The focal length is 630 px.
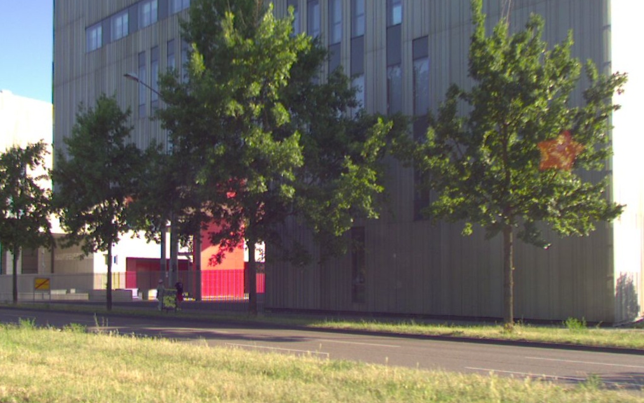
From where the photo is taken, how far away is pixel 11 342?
11.6 meters

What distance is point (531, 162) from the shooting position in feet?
59.0

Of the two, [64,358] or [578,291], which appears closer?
[64,358]

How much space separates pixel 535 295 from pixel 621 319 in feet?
9.51

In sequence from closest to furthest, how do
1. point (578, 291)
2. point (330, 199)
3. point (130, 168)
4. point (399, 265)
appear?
point (330, 199)
point (578, 291)
point (399, 265)
point (130, 168)

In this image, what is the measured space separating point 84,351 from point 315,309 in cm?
2100

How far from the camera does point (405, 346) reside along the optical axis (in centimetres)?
1631

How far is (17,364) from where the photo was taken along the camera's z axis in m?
8.94

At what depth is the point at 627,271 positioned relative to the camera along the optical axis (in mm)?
24807

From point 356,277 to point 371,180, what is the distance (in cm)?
981

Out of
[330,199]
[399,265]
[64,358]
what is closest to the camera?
[64,358]

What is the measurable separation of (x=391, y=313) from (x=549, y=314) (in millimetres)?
6612

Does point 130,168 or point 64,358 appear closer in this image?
point 64,358

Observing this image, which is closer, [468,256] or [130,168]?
[468,256]

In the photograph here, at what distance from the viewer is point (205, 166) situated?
25754 mm

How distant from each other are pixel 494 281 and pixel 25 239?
26097mm

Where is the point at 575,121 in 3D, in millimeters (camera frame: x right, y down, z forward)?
(6898, -2082, 18889)

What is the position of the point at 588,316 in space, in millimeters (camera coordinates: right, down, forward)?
(9455, 4050, 23916)

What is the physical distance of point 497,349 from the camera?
53.1 feet

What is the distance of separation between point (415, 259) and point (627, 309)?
8051 millimetres

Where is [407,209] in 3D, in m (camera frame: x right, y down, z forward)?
(3.65, 0.35, 28.65)

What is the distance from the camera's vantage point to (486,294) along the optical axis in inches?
1032

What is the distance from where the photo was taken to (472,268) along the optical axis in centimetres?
2663
